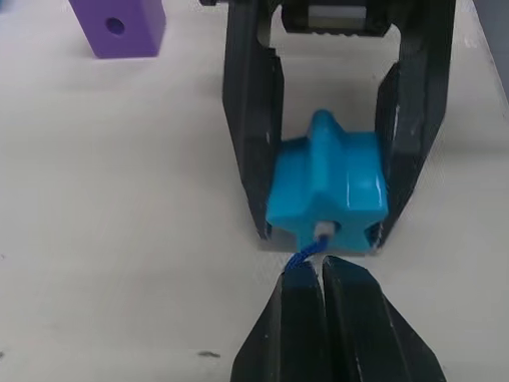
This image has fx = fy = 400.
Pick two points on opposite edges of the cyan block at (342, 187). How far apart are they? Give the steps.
True span ≈ 3.2 cm
Edge pixels: (274, 172), (388, 197)
Span in pixels = √((388 - 274)² + (197 - 172)²) = 117 px
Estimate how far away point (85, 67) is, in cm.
17.8
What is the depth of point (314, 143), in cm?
10.8
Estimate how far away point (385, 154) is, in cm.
10.8
